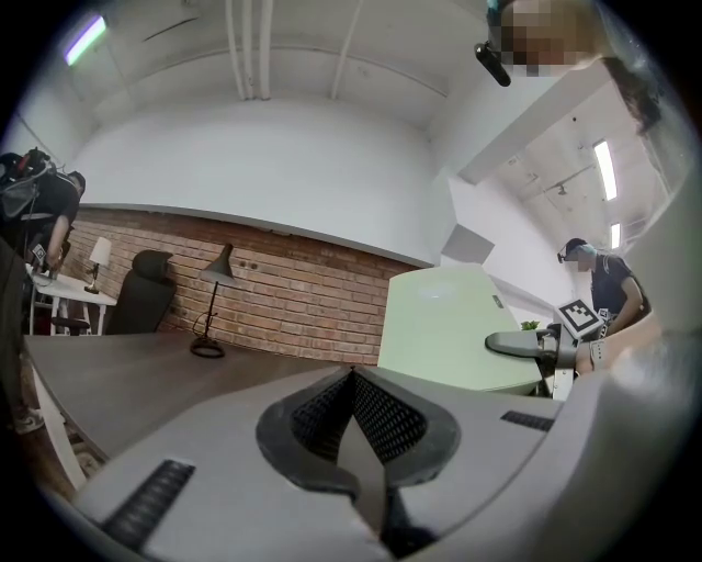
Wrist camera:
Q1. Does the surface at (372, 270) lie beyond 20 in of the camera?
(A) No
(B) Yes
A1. B

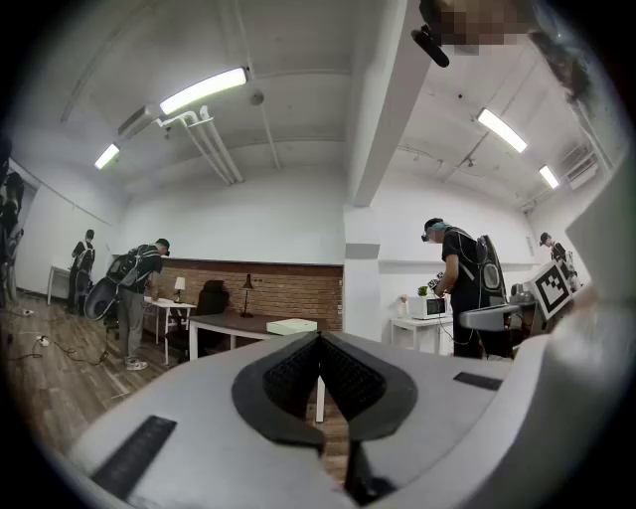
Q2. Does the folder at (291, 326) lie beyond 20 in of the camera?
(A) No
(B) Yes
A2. B

